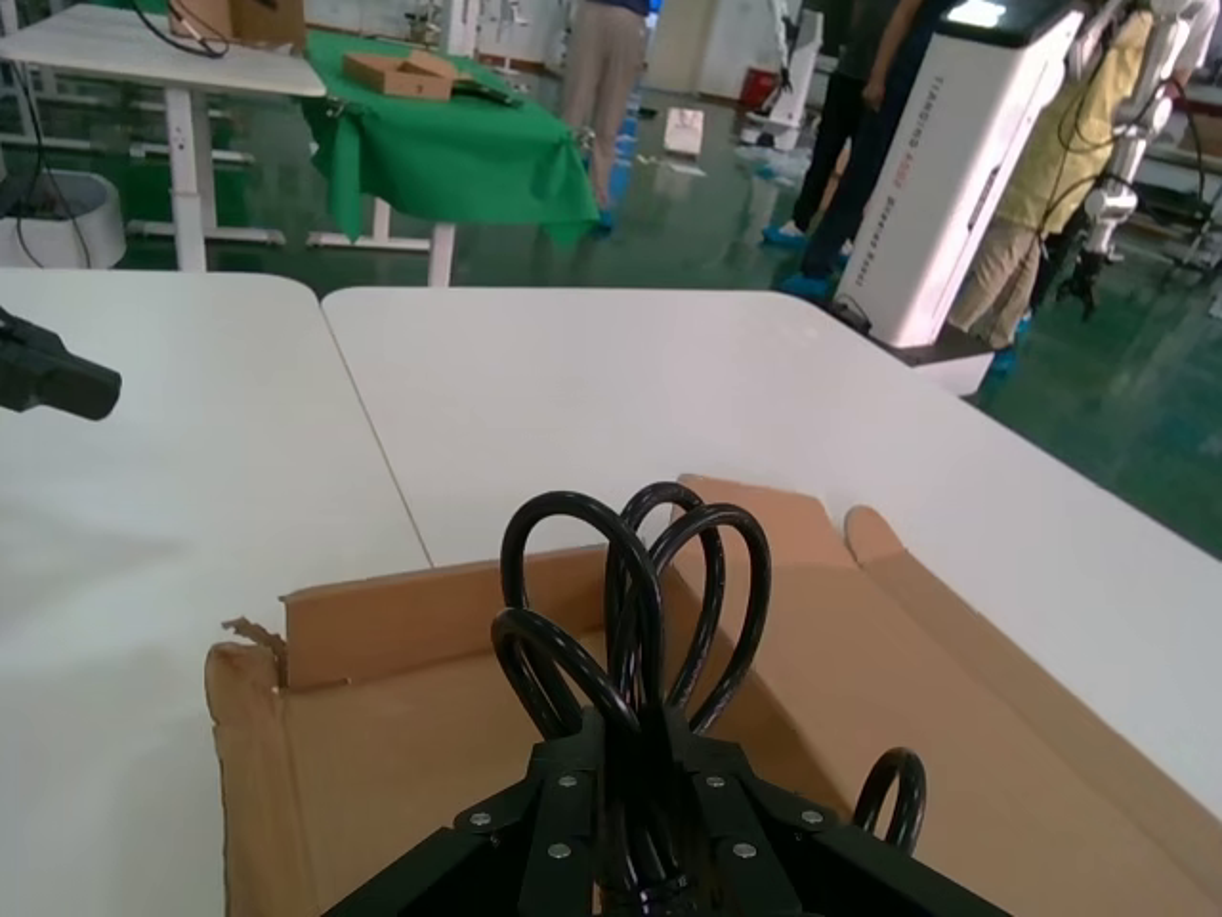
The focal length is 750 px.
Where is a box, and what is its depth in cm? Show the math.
Location: (422, 75)
Edges: (345, 67), (461, 78)
Size in the image = √((461 − 345)² + (78 − 67)²) = 117 px
Physical size ≈ 27.8 cm
Depth = focal length × physical size ÷ size in the image = 750 × 27.8 ÷ 117 = 178.2 cm
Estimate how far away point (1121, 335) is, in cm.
364.7
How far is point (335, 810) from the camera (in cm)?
28.3
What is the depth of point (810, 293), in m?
3.005
